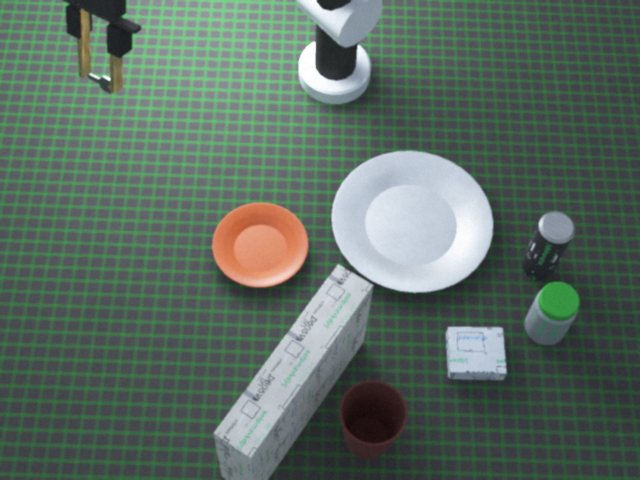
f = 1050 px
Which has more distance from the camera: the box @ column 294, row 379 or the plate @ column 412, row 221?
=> plate
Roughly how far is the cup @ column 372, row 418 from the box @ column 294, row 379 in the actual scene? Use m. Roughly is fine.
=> 0.2
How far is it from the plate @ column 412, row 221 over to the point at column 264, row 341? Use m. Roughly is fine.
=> 0.3
